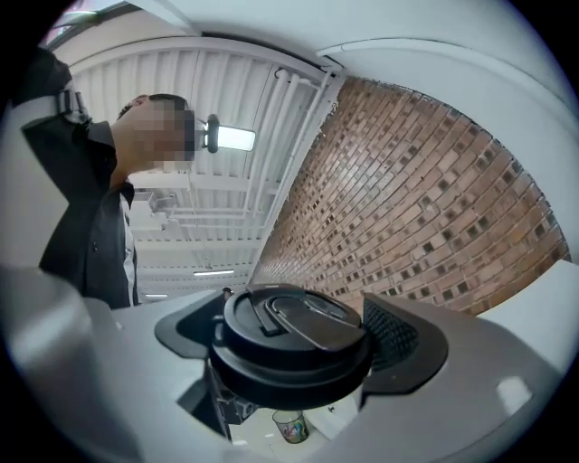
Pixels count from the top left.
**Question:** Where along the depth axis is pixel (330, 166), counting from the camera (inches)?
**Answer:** 42 in

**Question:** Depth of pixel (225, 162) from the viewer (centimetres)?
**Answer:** 162 cm

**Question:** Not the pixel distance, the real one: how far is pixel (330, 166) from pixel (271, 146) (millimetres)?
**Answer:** 753 mm

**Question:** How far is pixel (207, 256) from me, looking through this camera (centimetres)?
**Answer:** 321 cm

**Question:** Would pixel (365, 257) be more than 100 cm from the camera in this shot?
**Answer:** nope

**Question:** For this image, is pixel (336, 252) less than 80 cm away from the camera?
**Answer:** nope

